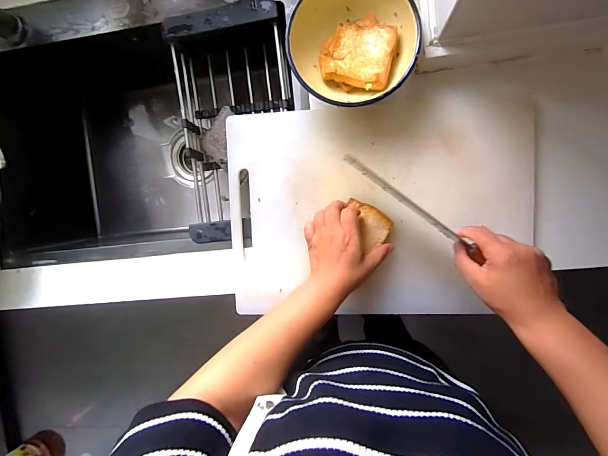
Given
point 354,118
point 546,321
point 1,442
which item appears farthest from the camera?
point 1,442

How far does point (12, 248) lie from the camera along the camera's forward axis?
607 mm

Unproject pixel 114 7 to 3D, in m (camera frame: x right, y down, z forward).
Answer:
(-0.302, -0.352, 0.549)

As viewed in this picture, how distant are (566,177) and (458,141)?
0.526ft

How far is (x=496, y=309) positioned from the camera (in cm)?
35.1

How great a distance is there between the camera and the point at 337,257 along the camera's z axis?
429 millimetres

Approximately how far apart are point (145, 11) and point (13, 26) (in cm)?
21.3

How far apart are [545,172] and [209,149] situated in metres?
0.530

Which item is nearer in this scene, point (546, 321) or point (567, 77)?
point (546, 321)

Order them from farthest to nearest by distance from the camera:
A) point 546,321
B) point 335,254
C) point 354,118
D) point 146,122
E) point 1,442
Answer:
point 1,442 > point 146,122 > point 354,118 > point 335,254 > point 546,321

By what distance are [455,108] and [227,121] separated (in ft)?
1.096

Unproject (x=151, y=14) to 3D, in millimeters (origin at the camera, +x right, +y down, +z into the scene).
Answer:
(-237, -331, 531)

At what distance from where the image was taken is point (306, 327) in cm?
39.1

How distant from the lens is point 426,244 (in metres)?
0.493

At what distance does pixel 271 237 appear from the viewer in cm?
51.6

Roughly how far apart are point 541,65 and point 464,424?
0.475 m

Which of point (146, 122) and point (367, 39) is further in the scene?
point (146, 122)

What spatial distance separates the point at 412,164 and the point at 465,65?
15.8cm

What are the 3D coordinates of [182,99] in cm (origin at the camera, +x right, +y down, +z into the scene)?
(-19.6, -20.8, 55.1)

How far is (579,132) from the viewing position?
45.7cm

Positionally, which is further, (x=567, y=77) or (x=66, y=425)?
(x=66, y=425)

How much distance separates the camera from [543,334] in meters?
0.327

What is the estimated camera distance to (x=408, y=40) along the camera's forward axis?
447 millimetres
